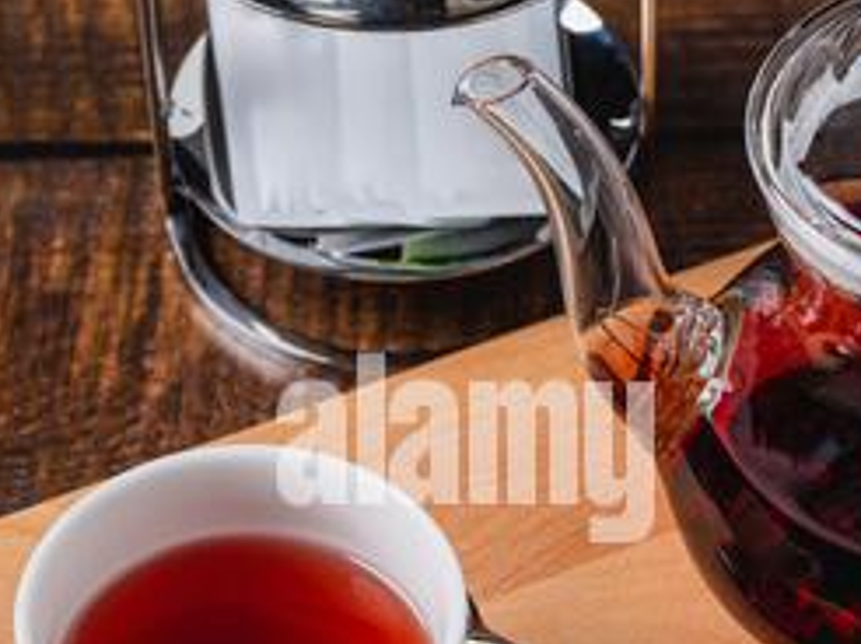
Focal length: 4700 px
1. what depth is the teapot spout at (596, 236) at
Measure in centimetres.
Around 94.5 cm.
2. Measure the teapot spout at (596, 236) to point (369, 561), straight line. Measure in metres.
Close to 0.080 m.
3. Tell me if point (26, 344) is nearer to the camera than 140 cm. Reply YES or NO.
YES
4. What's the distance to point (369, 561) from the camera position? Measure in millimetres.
It's about 950 mm away.
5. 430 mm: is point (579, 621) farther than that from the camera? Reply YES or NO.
YES
